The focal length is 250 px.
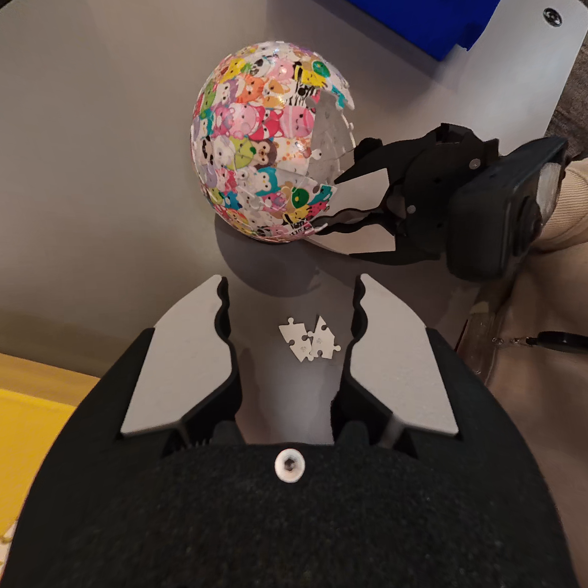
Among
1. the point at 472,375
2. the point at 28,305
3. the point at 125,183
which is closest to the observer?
the point at 472,375

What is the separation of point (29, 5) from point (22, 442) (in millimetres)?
413

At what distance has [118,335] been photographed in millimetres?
217

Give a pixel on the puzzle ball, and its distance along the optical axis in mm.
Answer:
[254,143], 134 mm

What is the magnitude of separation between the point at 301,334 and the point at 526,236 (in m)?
0.179

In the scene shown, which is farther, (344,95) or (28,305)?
(28,305)

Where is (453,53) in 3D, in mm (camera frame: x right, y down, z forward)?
(220, -332, 341)

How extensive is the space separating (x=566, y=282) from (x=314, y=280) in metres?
0.243

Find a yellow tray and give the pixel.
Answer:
[28, 429]

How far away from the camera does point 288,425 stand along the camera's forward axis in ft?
0.754

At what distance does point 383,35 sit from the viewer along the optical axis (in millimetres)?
324

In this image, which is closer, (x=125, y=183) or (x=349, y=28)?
(x=125, y=183)

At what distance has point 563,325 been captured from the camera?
0.232m

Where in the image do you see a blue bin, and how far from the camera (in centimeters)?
(423, 22), 30.5 centimeters

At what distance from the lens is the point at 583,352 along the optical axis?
0.207m

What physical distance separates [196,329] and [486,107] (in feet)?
1.544

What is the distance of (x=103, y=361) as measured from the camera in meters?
0.212

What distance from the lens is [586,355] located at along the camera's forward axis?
8.21 inches

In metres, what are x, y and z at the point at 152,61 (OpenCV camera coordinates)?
(-0.150, -0.248, 0.262)

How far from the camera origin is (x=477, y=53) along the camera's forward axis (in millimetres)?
349
